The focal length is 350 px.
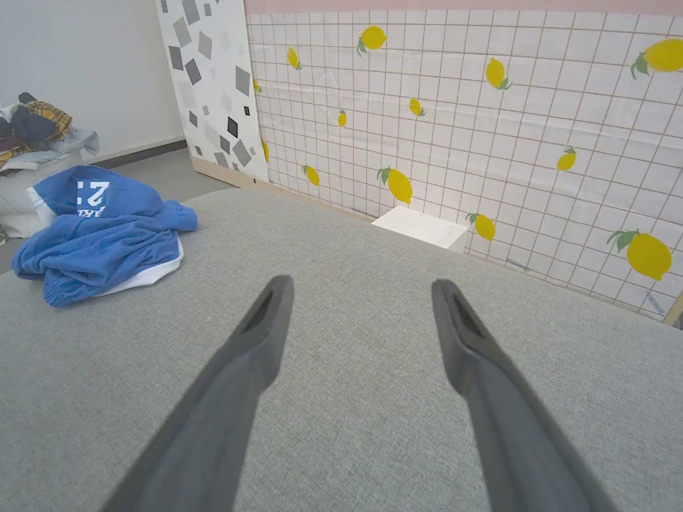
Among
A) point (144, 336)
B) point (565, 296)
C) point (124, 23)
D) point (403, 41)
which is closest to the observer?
point (144, 336)

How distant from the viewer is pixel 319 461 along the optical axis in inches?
8.29

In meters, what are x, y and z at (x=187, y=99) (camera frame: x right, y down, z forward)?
(-0.630, -0.645, 1.446)

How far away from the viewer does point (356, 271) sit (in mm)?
375

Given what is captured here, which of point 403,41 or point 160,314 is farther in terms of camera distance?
point 403,41

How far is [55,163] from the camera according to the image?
1190 millimetres

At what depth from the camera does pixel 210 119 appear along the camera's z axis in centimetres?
140.8

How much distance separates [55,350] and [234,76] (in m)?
1.154

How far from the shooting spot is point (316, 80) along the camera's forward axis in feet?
3.293

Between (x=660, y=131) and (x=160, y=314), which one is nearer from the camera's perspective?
(x=160, y=314)

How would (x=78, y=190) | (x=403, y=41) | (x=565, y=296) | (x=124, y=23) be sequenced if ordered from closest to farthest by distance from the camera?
(x=565, y=296), (x=78, y=190), (x=403, y=41), (x=124, y=23)

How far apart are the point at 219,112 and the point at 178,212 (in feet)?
3.494

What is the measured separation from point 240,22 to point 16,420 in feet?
3.881

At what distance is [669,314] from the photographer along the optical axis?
68.9cm

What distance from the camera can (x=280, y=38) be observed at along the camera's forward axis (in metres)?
1.017

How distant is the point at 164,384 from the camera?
10.30 inches

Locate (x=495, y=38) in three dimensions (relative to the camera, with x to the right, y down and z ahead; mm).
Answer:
(309, -435, 685)

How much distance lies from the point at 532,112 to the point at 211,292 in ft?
2.318

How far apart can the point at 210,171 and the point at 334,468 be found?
1.597 m

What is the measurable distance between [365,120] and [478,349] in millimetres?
969

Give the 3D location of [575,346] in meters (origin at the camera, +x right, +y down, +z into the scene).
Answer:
(0.193, 0.075, 0.282)

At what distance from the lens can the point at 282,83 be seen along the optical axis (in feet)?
3.575

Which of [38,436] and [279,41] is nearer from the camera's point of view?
[38,436]
